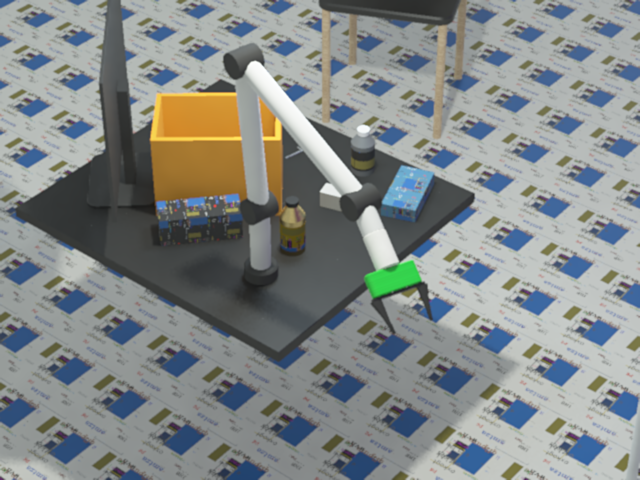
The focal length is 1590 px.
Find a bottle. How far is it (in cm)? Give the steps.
Position in the image: (292, 228)
Opposite edges: (280, 226), (305, 226)
Span in pixels = 305 - 280 = 25 px
True span: about 5.7 cm
Distance from the camera = focal length * true span / span in pixels = 1590 * 5.7 / 25 = 362.5 cm
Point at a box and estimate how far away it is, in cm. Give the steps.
Position in the image: (407, 193)
Opposite edges: (391, 185), (424, 202)
Span in pixels = sqrt((424 - 391)^2 + (202 - 185)^2) = 37 px
True span: about 9.3 cm
Distance from the camera = focal length * true span / span in pixels = 1590 * 9.3 / 37 = 399.6 cm
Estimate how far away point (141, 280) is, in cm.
362.6
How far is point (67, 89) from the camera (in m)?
5.493
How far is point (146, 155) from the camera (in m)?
3.982
